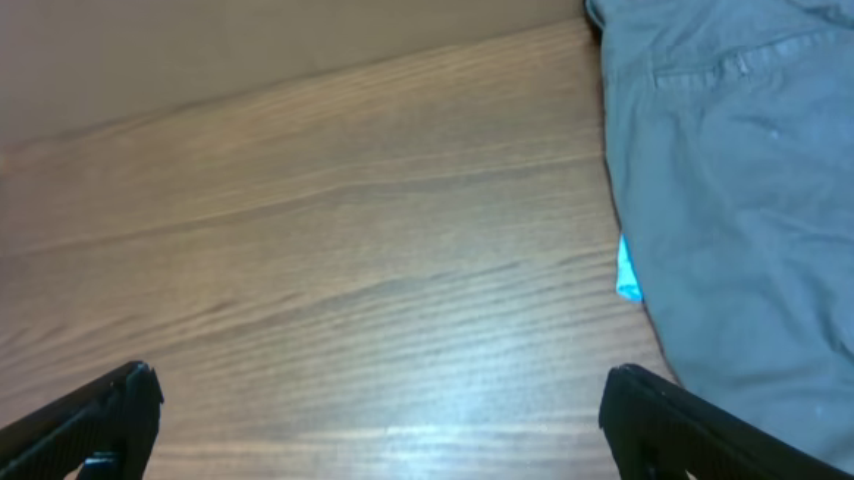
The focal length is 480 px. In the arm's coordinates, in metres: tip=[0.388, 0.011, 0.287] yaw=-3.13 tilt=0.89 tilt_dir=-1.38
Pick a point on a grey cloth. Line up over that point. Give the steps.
Grey cloth: at (728, 53)
Going straight down, the gripper lands at: (466, 425)
Offset right in the picture ≈ 0.228 m
Offset up in the picture ≈ 0.270 m
Picture right, in the arm's axes = (cos(yaw), sin(yaw)) = (cos(-3.13), sin(-3.13)) = (-1.000, -0.012)
Picture up, in the arm's axes = (-sin(yaw), cos(yaw)) = (0.012, -1.000)
Move = offset right × picture right + offset up × picture up = 0.228 × (-1.000, -0.012) + 0.270 × (0.012, -1.000) = (-0.225, -0.273) m
Goal = tip + move = (0.388, 0.011) + (-0.225, -0.273) = (0.163, -0.262) m
Distance to move = √((-0.225)² + (-0.273)²) = 0.354 m
Lined up before the move (within 0.02 m)? 0.354 ≥ 0.02, so no
